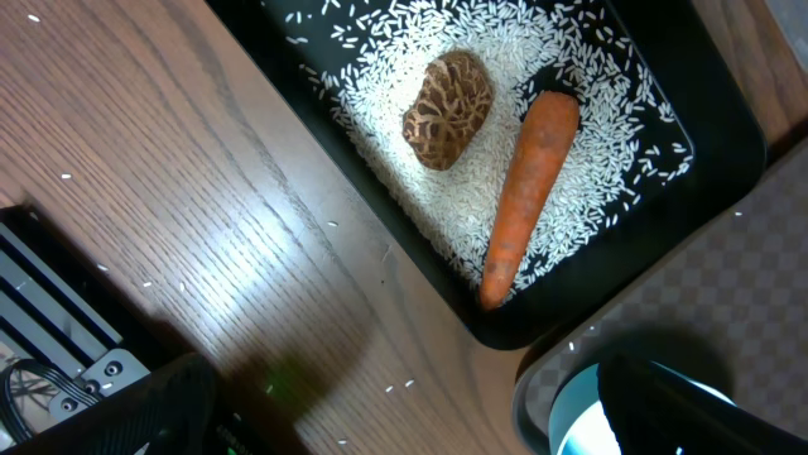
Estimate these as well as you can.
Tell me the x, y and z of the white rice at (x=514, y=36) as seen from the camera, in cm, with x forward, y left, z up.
(23.6, -6.2, 11.1)

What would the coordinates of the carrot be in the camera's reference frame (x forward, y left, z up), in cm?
(22.1, -7.7, 5.8)

